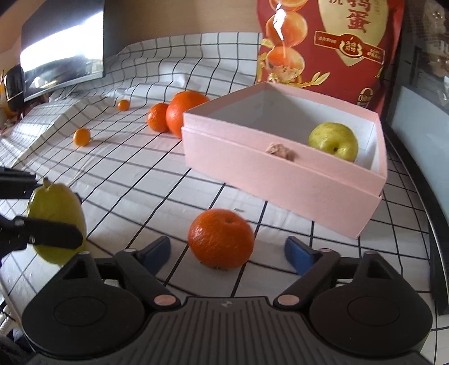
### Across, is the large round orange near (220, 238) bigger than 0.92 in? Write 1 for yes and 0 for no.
1

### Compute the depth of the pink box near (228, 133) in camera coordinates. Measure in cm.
Roughly 18.7 cm

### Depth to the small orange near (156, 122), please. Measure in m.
Roughly 0.297 m

